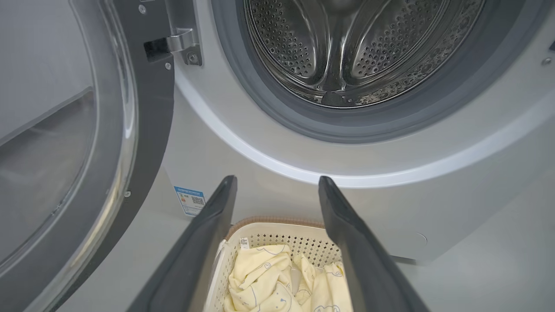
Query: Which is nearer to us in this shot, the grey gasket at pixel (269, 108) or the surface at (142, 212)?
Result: the grey gasket at pixel (269, 108)
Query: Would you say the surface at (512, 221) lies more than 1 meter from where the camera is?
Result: no
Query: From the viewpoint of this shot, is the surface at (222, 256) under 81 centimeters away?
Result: yes
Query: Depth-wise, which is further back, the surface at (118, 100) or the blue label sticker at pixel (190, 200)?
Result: the blue label sticker at pixel (190, 200)
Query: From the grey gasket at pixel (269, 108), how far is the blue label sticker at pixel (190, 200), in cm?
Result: about 29.0 centimeters
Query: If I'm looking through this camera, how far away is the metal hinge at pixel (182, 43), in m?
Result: about 0.229 meters
